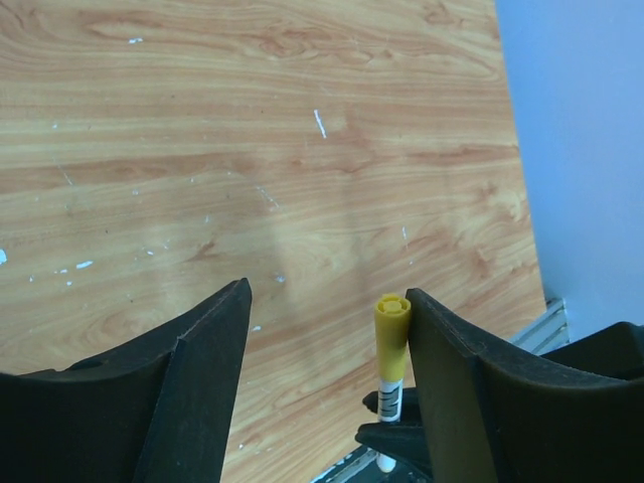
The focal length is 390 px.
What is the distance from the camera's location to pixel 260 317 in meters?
0.304

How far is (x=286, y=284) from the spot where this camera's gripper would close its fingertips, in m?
0.175

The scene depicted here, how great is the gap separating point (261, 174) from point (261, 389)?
16.8 centimetres

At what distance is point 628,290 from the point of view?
22.34 inches

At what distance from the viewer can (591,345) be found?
0.524 ft

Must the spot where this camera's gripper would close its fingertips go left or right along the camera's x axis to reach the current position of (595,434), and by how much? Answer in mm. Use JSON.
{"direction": "right", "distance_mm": 34}

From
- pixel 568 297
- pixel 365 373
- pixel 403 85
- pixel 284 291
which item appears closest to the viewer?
pixel 284 291

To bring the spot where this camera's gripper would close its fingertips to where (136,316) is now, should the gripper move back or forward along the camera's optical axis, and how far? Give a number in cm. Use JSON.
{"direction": "forward", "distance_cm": 10.1}

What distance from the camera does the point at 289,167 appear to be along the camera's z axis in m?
0.331

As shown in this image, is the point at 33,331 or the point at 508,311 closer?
the point at 33,331

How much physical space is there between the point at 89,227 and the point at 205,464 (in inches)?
7.46

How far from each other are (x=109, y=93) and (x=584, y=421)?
29.0cm

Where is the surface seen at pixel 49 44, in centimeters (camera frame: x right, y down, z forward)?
(-16.5, -11.9, 23.1)

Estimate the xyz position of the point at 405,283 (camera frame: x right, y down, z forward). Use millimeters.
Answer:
(80, 40, 409)

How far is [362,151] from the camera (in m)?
0.385

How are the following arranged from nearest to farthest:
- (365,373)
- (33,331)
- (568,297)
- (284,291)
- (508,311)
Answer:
(33,331)
(284,291)
(365,373)
(508,311)
(568,297)

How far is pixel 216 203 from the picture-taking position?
28.9cm

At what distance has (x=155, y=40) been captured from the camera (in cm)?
26.9

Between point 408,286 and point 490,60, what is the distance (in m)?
0.370

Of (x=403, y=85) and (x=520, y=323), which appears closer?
(x=403, y=85)

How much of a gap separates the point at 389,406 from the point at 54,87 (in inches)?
10.13

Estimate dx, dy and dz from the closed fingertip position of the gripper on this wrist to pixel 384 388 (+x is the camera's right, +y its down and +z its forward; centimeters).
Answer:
(2.4, 3.9, 0.9)

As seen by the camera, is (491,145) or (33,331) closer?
(33,331)

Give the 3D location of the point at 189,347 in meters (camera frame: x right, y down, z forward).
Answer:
(-0.031, 0.023, 0.088)

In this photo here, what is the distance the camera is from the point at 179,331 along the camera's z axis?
0.096 meters

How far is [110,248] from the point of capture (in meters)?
0.243

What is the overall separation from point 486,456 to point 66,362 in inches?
9.38
